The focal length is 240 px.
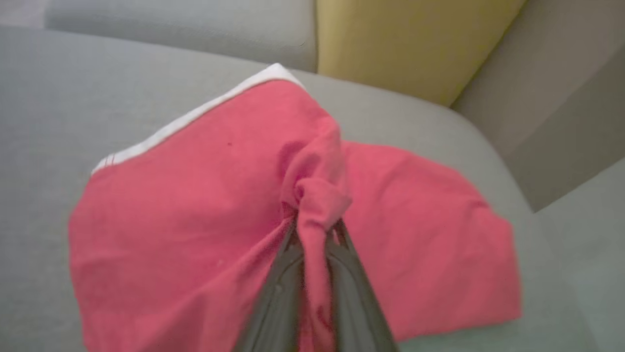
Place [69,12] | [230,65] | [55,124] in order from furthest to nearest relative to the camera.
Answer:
[69,12], [230,65], [55,124]

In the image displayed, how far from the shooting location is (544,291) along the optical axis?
9.05 inches

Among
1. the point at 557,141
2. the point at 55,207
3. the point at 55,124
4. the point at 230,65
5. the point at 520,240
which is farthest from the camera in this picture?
the point at 557,141

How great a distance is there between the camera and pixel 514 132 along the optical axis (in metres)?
0.420

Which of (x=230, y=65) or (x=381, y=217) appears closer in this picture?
(x=381, y=217)

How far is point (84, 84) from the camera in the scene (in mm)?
263

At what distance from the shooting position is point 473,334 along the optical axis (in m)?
0.186

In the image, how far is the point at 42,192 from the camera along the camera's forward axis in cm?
17.7

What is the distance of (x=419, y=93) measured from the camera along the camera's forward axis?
51.8 centimetres

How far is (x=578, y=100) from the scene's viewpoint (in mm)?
342

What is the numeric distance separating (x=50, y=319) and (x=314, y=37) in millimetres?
658

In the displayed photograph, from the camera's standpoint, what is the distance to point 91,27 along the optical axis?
0.467 meters

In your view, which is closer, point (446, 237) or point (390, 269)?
point (390, 269)

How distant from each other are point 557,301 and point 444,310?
156 mm

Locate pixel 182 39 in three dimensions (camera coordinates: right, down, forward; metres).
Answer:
(-0.255, -0.266, 0.491)

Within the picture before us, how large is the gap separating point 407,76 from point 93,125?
19.45 inches

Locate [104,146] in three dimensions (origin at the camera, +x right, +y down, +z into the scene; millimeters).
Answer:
(-184, -27, 214)

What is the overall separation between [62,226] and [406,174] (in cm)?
28.7

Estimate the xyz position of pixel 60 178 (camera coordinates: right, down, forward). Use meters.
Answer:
(-0.201, 0.002, 0.187)

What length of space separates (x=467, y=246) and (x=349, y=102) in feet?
0.806

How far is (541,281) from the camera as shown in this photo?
0.238 meters

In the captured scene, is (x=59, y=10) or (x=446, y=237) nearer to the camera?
(x=446, y=237)

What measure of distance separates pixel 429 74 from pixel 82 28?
67.6cm
